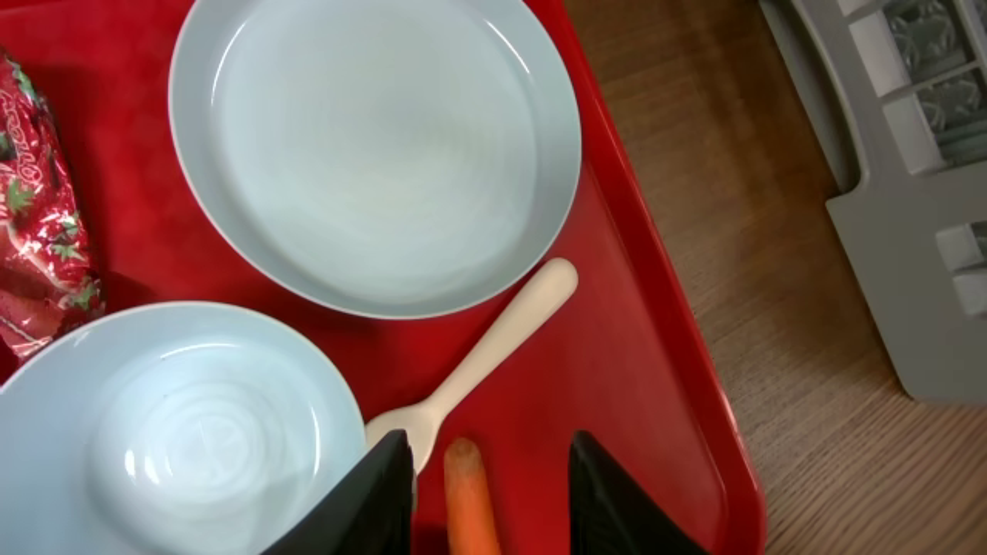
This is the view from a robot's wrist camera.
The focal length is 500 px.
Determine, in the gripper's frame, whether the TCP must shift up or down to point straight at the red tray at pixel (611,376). down
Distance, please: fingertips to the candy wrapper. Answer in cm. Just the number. 18.9
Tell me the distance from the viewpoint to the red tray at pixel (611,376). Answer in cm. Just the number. 27.6
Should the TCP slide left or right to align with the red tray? right
